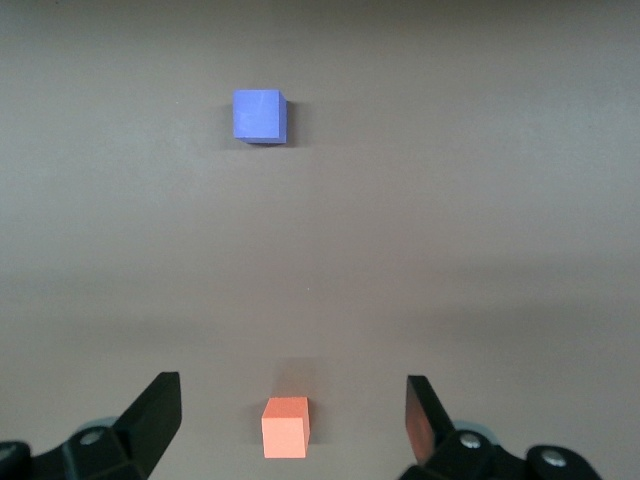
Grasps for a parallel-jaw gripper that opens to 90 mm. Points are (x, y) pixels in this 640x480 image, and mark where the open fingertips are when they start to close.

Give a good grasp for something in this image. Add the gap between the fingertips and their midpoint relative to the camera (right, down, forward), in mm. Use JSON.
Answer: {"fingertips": [[233, 130], [291, 105]], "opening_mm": 87, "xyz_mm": [-82, -168, 524]}

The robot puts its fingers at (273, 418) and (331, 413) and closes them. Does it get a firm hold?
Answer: No

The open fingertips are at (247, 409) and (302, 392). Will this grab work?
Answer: No

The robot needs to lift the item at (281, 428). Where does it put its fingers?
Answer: [[259, 418], [312, 441]]

